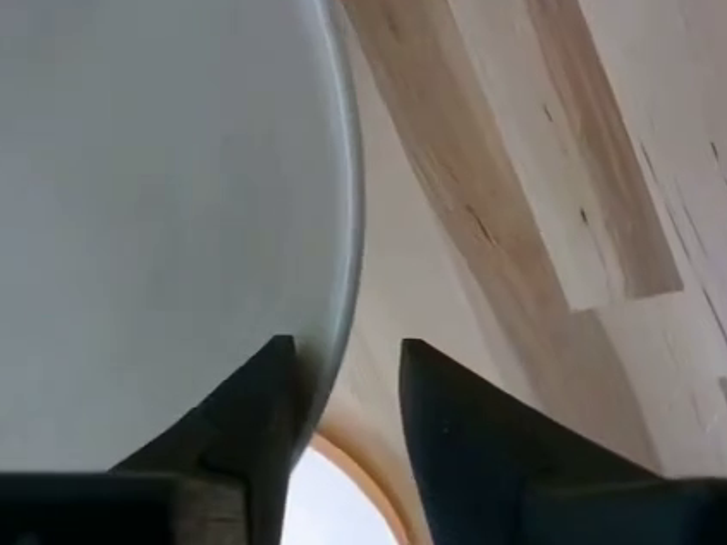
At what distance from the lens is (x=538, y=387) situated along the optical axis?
279mm

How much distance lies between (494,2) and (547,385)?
0.570 ft

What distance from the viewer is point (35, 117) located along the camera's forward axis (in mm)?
130

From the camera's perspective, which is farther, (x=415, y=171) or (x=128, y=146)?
(x=415, y=171)

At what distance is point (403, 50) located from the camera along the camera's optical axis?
251 millimetres

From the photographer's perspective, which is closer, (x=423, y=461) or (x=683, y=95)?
(x=423, y=461)

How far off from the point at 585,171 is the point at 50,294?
0.204m

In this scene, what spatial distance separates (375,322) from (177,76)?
20.6 centimetres

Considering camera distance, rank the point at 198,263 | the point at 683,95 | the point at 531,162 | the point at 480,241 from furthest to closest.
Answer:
the point at 480,241 > the point at 531,162 > the point at 683,95 > the point at 198,263

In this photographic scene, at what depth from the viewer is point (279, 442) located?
7.5 cm

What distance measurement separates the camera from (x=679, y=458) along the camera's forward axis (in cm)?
26.1

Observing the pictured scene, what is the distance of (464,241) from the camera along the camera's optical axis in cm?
27.0

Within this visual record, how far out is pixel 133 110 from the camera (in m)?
0.128

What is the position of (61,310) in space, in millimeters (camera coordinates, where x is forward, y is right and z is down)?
(140, -81, 10)

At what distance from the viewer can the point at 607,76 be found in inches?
8.70

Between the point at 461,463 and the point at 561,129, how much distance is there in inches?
7.50

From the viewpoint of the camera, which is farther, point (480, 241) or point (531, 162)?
point (480, 241)

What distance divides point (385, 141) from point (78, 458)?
7.56 inches

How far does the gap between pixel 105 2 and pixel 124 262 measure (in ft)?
0.201

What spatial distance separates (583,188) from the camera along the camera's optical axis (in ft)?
0.784

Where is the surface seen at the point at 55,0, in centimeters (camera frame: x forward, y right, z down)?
(12.1, -7.1, -6.3)

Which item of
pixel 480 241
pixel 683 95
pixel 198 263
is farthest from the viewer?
pixel 480 241

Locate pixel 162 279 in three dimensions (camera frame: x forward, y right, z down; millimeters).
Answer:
(134, -50, 2)
